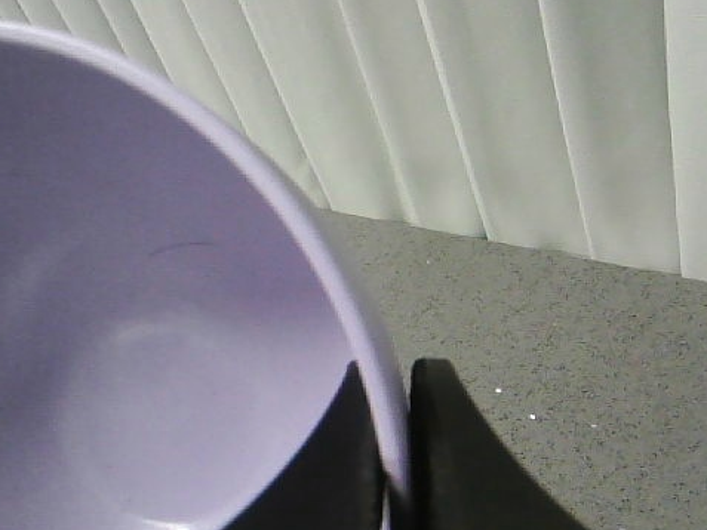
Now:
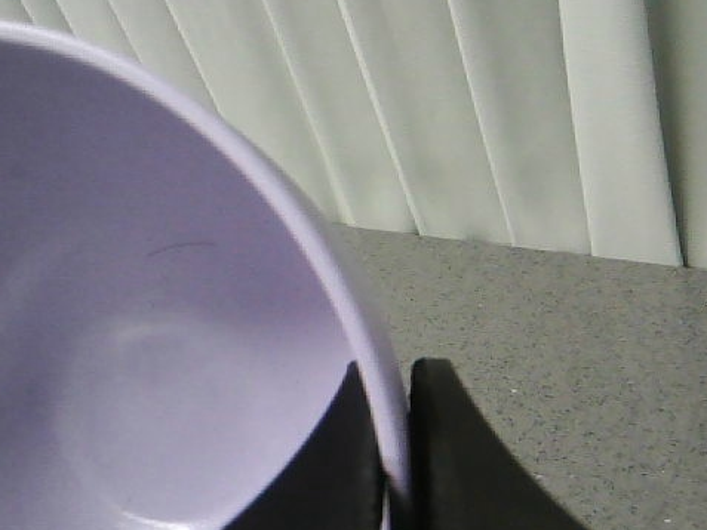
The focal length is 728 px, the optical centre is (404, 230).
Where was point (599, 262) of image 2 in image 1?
[690, 285]
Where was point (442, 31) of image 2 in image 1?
[527, 25]
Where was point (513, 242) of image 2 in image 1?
[592, 255]
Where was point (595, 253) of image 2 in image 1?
[685, 274]
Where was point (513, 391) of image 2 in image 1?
[592, 426]
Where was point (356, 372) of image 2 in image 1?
on the gripper
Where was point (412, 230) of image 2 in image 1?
[481, 234]
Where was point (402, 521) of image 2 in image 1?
on the gripper
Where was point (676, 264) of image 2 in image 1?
out of view
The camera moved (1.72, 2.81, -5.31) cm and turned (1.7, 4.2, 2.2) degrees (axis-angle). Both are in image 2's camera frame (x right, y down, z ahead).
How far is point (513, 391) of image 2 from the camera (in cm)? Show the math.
In image 1: (592, 426)
Lens distortion: small
With the camera's turn undone = (592, 426) rotated by (-1.7, -4.2, -2.2) degrees = (545, 440)
Parallax in y = 440 - 391 = 49 px
Pixels from centre = 440 - 230 = 210 px
Depth = (focal length * move down - pixels from centre * move ahead) / parallax = (728 * 2.81 - 210 * (-5.31)) / 49 = (2045.68 - (-1115.1)) / 49 = 3160.78 / 49 = 64.5 cm
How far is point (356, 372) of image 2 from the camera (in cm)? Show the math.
In image 1: it moves with the camera, so can't triangulate
Depth ≈ 10.9 cm
